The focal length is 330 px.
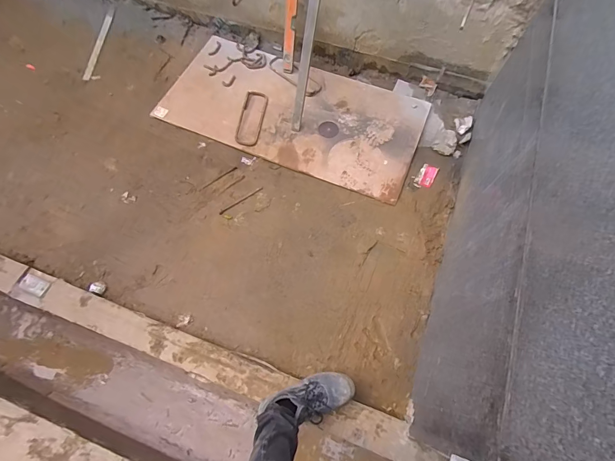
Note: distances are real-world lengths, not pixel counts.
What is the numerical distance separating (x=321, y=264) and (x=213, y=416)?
2.357 ft

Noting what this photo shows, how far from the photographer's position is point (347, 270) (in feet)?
4.364

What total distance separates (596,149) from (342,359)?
0.937 meters

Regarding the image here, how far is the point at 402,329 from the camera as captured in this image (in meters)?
1.244

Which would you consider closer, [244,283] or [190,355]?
[190,355]

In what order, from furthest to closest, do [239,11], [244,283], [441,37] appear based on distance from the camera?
[239,11] → [441,37] → [244,283]

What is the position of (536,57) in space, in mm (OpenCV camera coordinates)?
(732, -552, 1066)

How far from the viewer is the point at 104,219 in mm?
1413

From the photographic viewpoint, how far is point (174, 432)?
4.122 ft

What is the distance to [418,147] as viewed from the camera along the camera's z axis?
156.7cm

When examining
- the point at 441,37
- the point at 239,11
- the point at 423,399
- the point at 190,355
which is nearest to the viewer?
the point at 423,399

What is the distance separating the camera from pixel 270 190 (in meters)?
1.489

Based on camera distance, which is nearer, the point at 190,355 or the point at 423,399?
the point at 423,399

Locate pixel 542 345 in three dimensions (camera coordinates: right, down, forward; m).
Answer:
(0.397, 0.195, 0.565)

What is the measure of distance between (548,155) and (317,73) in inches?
50.60

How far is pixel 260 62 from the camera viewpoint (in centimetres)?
178.7

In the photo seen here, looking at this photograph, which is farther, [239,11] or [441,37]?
[239,11]

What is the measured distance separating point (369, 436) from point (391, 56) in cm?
165.6

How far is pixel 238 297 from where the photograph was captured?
1305mm

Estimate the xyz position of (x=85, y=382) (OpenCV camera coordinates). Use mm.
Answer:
(-911, 626, 1371)

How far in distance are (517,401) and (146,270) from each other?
4.187 ft

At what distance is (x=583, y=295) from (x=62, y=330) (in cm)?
175.6

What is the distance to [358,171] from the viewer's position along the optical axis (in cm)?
150.6
